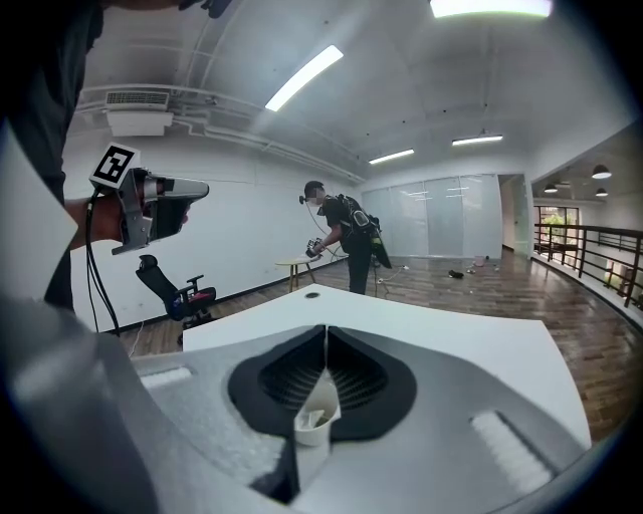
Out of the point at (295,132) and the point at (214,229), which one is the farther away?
point at (295,132)
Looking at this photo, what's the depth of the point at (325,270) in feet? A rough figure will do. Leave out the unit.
12
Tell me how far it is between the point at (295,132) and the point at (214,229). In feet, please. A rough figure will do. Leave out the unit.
8
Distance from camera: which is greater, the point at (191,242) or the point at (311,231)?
point at (311,231)
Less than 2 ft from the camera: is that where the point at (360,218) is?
No.
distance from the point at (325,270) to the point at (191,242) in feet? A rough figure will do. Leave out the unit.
9
